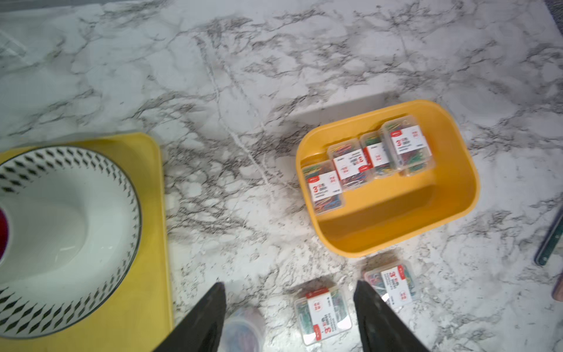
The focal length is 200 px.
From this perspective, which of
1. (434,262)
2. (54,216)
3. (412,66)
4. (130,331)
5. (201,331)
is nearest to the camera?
(201,331)

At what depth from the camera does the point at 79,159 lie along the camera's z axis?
25.2 cm

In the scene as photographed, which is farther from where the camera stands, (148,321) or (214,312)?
(148,321)

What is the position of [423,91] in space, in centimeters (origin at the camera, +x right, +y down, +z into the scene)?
(24.5, -15.0, 35.7)

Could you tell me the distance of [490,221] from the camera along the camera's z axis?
1.078 ft

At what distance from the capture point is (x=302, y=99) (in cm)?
33.1

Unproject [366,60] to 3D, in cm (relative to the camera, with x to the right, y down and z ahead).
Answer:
(14.3, -20.1, 35.6)

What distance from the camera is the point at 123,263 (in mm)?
241

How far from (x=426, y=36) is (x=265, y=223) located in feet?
1.467

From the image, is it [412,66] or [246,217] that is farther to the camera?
[412,66]

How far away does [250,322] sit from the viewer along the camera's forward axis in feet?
0.744

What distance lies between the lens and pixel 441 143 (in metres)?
0.295

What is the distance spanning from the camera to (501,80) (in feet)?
1.244

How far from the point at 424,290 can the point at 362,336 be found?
313mm

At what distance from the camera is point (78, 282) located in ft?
0.800

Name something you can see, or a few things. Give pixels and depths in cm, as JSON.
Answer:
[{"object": "tub", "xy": [243, 329], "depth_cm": 22.0}, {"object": "case", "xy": [322, 314], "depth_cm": 25.4}]

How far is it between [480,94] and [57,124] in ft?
2.301

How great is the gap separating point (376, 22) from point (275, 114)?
26.5cm
